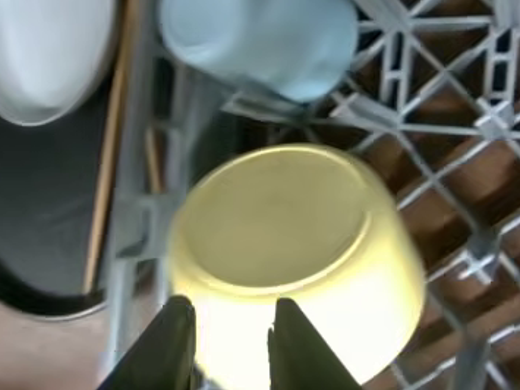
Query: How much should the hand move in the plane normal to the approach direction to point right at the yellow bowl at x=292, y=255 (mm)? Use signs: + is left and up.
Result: [-25, -47]
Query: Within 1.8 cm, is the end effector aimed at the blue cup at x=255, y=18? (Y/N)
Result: N
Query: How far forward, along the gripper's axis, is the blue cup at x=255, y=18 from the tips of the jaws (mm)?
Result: 139
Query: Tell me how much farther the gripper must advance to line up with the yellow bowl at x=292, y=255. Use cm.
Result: 8.1
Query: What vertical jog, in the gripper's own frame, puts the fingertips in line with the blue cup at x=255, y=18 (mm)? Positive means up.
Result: 35
